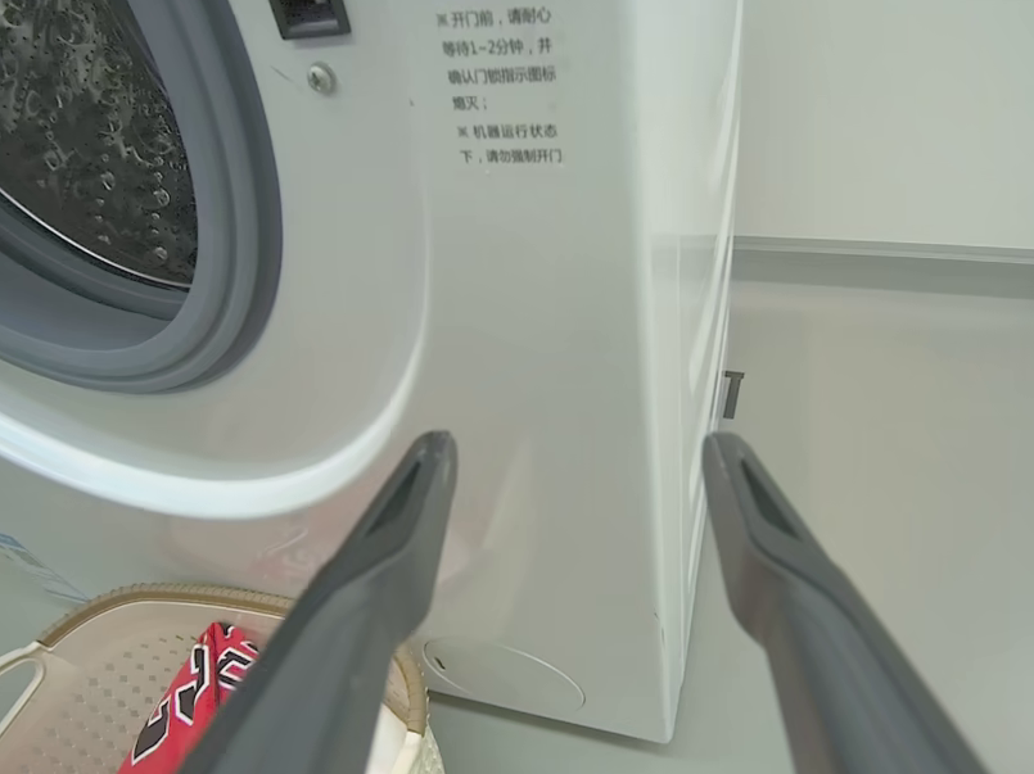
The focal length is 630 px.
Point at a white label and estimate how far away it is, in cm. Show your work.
Location: (488, 23)
Edge pixels: (415, 70), (571, 54)
Apparent span = √((571 - 415)² + (70 - 54)²) = 157 px
Physical span ≈ 4.1 cm
Distance = focal length · physical span / apparent span = 630 · 4.1 / 157 = 16.5 cm
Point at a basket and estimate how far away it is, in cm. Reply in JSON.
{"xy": [107, 655], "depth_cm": 43.7}
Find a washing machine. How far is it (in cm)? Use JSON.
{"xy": [221, 206], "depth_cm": 22.8}
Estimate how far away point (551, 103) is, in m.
0.160
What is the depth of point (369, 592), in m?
0.075
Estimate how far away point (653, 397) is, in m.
0.223
